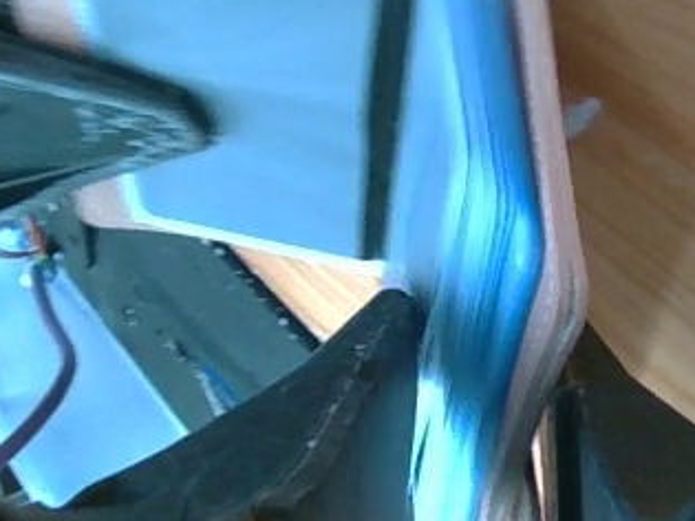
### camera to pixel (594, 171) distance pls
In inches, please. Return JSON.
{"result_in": 6.2}

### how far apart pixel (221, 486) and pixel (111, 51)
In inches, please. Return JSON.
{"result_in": 4.6}

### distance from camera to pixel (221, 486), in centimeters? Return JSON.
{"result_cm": 8.3}

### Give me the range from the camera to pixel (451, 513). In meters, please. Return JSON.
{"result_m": 0.142}

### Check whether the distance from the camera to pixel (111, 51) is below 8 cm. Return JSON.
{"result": false}

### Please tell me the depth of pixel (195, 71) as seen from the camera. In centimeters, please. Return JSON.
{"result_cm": 17.8}

